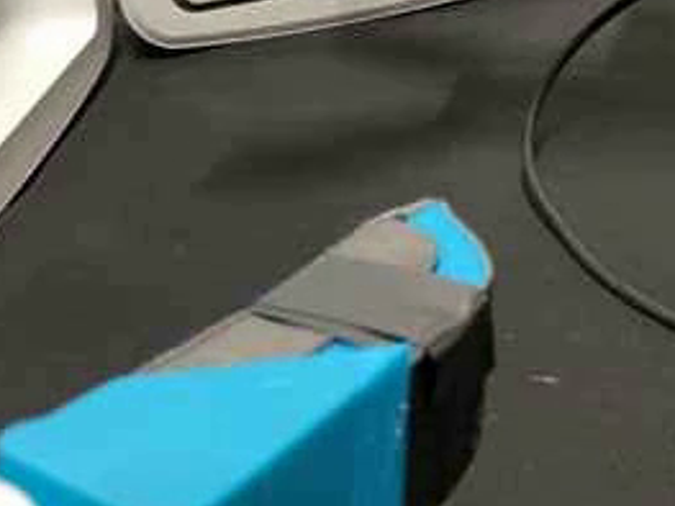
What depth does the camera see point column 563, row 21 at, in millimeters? Approximately 583 mm.
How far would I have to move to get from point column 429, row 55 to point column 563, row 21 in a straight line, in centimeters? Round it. They're about 8 cm apart.
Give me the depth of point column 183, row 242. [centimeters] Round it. Looks like 43 cm.
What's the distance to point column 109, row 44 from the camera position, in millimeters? Around 573 mm.
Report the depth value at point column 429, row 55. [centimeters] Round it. I'd estimate 56 cm.
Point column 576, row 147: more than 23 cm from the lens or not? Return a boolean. True
